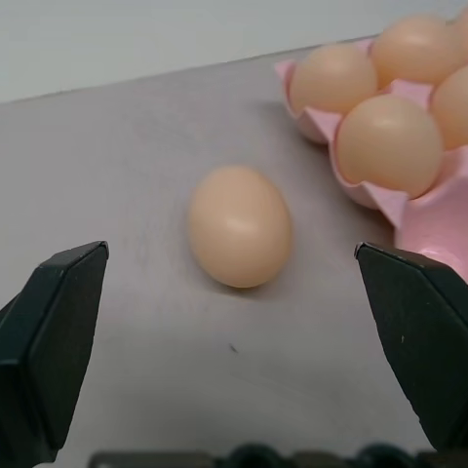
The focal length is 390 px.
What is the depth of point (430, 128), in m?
0.147
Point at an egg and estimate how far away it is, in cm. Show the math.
Pixel: (240, 219)
Edge pixels: (240, 166), (240, 287)
Size in pixels = 287 − 166 = 121 px
Physical size ≈ 4.5 cm
Depth = focal length × physical size ÷ size in pixels = 390 × 4.5 ÷ 121 = 14.5 cm
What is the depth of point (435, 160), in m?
0.148
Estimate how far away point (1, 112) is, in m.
0.215
